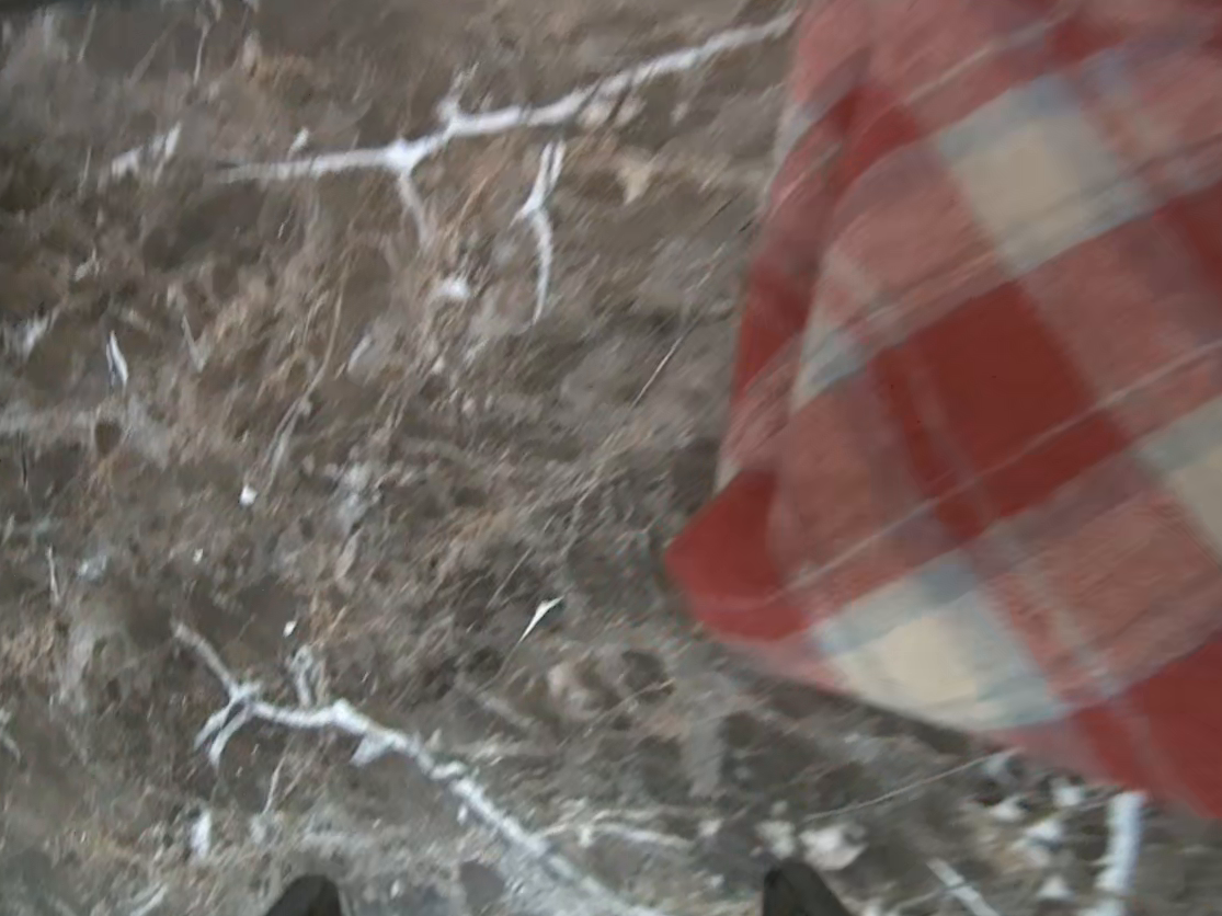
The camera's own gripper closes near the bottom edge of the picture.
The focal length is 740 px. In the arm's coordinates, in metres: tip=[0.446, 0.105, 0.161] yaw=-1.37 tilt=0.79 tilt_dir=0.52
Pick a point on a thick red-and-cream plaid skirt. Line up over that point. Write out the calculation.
Thick red-and-cream plaid skirt: at (1152, 350)
Spot straight below the gripper: (692, 791)
Offset right in the image ≈ 0.126 m
Offset up in the image ≈ 0.105 m
Image right, in the arm's axes = (cos(yaw), sin(yaw)) = (cos(-1.37), sin(-1.37)) = (0.199, -0.980)
Image up, in the arm's axes = (-sin(yaw), cos(yaw)) = (0.980, 0.199)
Move = offset right × image right + offset up × image up = 0.126 × (0.199, -0.980) + 0.105 × (0.980, 0.199) = (0.128, -0.103) m
Goal = tip + move = (0.446, 0.105) + (0.128, -0.103) = (0.574, 0.002) m
Length of the move = √(0.128² + (-0.103)²) = 0.164 m
Already lined up (within 0.02 m)? 0.164 ≥ 0.02, so no
